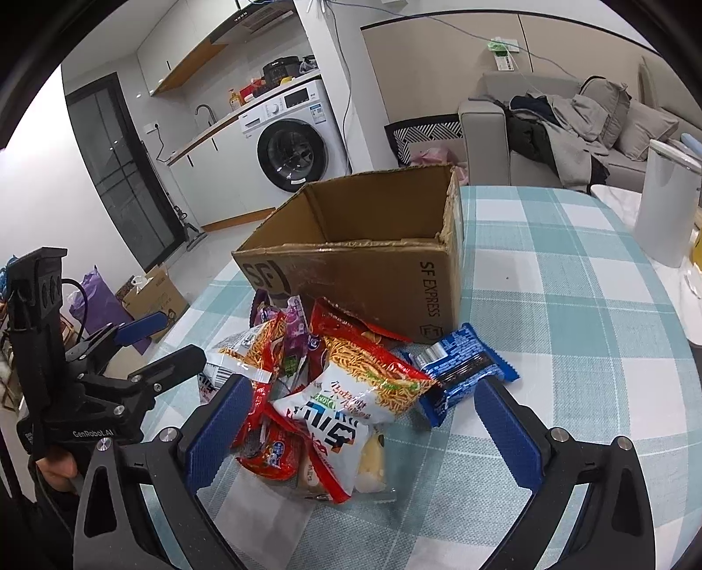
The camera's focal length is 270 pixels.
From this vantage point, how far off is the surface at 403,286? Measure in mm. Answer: 201 millimetres or so.
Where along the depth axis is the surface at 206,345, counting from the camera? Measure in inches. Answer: The camera is 13.5 inches from the surface at 206,345.
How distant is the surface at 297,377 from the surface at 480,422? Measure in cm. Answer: I'd say 17.2 centimetres.
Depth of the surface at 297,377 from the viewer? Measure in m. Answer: 0.251 metres from the camera.
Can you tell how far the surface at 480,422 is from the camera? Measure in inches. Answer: Roughly 7.1 inches from the viewpoint.
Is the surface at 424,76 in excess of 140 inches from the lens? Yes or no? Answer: no
